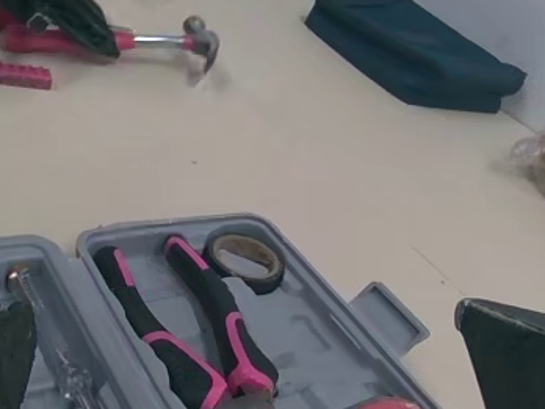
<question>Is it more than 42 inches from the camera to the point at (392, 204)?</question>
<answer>No.</answer>
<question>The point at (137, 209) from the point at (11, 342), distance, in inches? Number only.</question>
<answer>10.9</answer>
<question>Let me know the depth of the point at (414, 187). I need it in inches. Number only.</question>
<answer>21.1</answer>
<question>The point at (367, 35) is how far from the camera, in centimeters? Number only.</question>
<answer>75.2</answer>
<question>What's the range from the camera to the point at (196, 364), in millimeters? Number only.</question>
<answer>252</answer>
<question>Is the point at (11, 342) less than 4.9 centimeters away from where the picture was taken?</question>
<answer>No.</answer>
